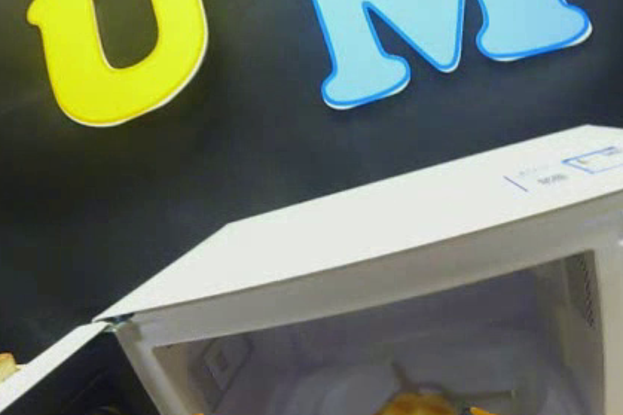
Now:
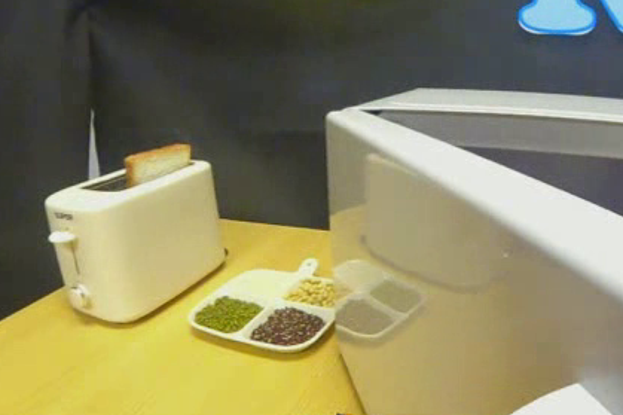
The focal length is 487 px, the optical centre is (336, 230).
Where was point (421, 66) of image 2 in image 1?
[231, 188]
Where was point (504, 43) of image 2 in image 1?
[314, 131]
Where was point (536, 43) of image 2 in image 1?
[349, 119]
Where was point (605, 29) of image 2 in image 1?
[423, 74]
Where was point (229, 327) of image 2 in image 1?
out of view
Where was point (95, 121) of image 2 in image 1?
out of view
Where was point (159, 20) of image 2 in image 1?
out of view
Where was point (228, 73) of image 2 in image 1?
[45, 242]
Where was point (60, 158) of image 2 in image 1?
out of view
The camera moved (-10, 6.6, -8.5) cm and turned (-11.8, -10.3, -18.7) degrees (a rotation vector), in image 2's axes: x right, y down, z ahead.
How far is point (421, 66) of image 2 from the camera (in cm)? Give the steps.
Same point in image 1: (231, 188)
Lens distortion: too large to triangulate
Depth by eye ≈ 67.3 cm
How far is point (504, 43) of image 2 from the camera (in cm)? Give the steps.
Same point in image 1: (314, 131)
Lens distortion: too large to triangulate
Depth by eye ≈ 61.6 cm
